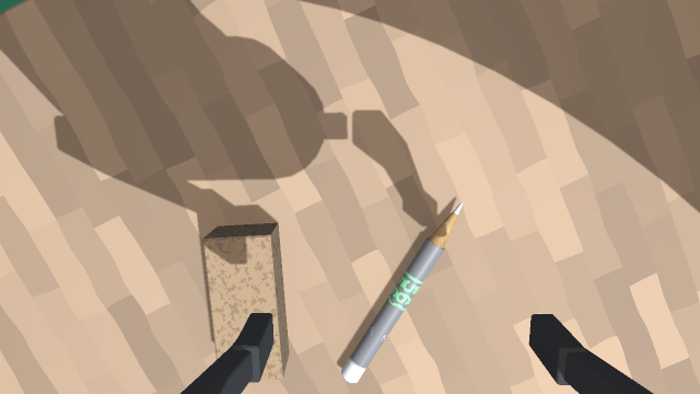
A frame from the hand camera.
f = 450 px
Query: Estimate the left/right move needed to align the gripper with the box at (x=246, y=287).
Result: Approximately 6.8 centimeters to the left.
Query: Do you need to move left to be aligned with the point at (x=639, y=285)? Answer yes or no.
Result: No
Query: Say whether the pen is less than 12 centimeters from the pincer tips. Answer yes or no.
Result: Yes
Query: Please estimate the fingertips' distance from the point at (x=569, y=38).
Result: About 16.3 centimeters straight-line.
